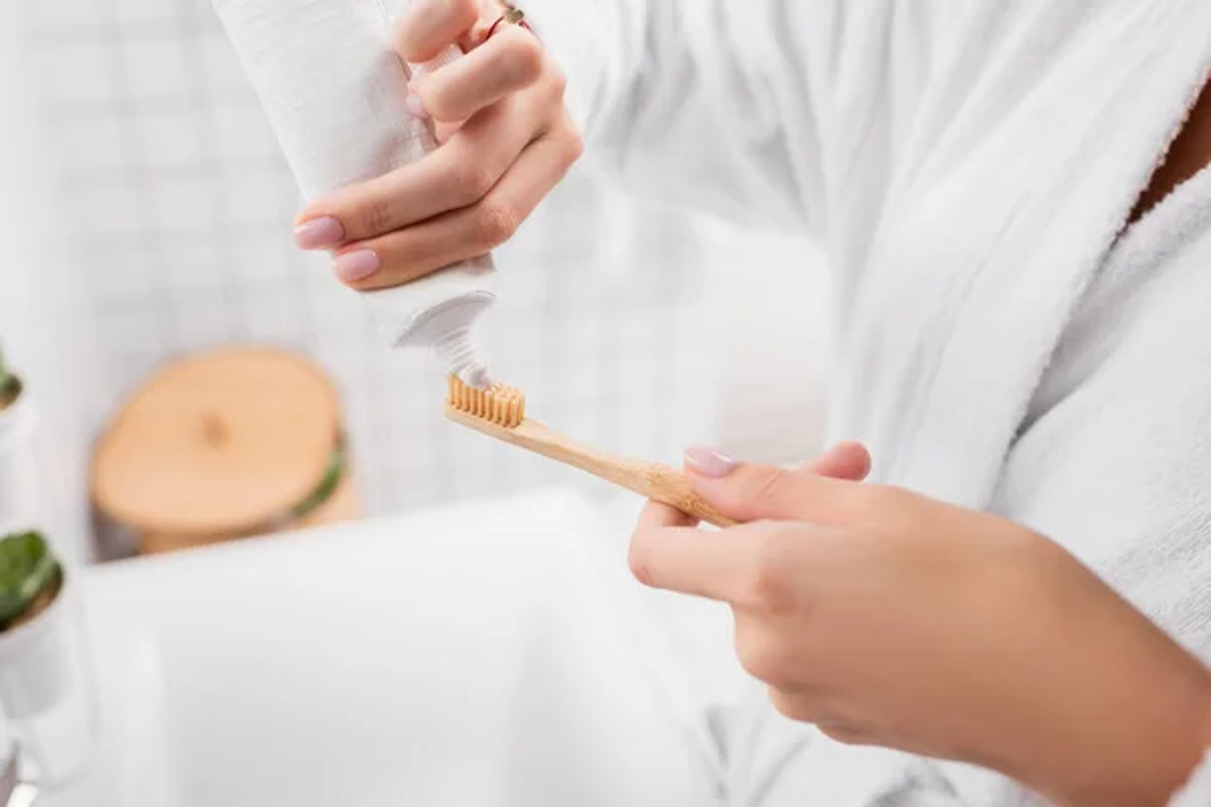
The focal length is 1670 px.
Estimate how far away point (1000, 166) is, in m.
0.635
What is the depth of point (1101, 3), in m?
0.620
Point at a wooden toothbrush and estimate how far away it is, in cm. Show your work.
Position in the image: (570, 452)
Edges: (451, 394), (733, 521)
Apparent size = sqrt((733 - 451)^2 + (521 - 394)^2) = 309 px
True size: about 10.5 cm
Distance from the camera = focal length * true size / apparent size = 1670 * 10.5 / 309 = 56.7 cm
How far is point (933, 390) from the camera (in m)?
0.668
